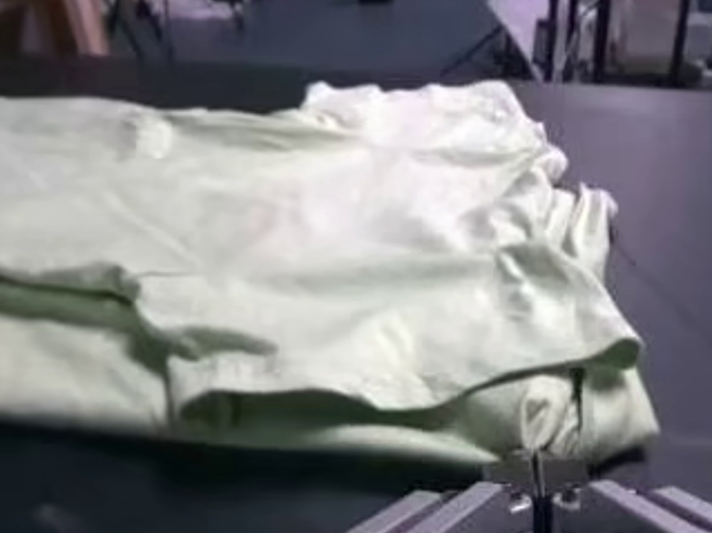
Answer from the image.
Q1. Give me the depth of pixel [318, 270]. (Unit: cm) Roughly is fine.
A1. roughly 33 cm

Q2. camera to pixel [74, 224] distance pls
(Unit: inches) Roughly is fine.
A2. roughly 15 in

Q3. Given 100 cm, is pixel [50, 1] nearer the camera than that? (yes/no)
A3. no

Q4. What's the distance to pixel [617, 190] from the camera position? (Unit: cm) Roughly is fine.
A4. roughly 43 cm

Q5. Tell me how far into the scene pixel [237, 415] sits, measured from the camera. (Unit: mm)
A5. roughly 261 mm

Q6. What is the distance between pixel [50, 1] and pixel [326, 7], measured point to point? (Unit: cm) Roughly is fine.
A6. roughly 383 cm

